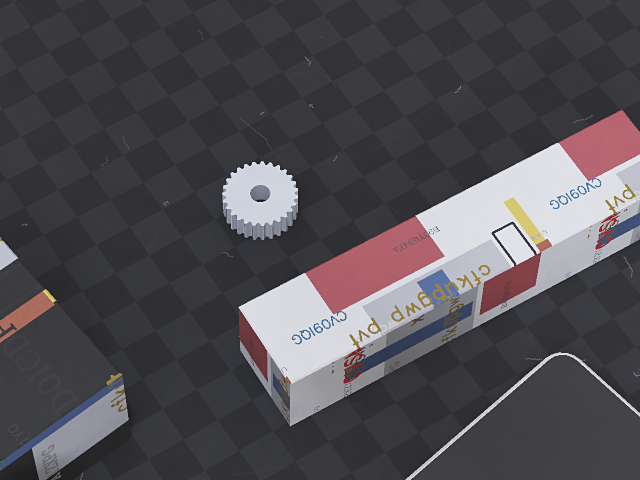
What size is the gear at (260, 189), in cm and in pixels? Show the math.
True span ≈ 3.5 cm
Endpoints: (260, 163), (260, 237)
Apparent span = 237 - 163 = 74 px
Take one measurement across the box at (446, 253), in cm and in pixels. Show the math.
True span ≈ 5.8 cm
Endpoints: (424, 211), (483, 322)
Apparent span = √((483 - 424)² + (322 - 211)²) = 126 px
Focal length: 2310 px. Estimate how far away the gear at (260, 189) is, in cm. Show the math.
Distance = focal length · true span / apparent span = 2310 · 3.5 / 74 = 109.3 cm
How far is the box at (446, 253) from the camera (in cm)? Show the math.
Distance = focal length · true span / apparent span = 2310 · 5.8 / 126 = 106.3 cm
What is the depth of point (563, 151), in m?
1.037
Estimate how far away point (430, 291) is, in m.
0.999
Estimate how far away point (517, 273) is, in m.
1.015
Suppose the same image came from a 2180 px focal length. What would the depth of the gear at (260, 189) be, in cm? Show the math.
Distance = focal length · true span / apparent span = 2180 · 3.5 / 74 = 103.1 cm
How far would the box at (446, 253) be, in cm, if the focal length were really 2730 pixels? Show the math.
Distance = focal length · true span / apparent span = 2730 · 5.8 / 126 = 125.7 cm
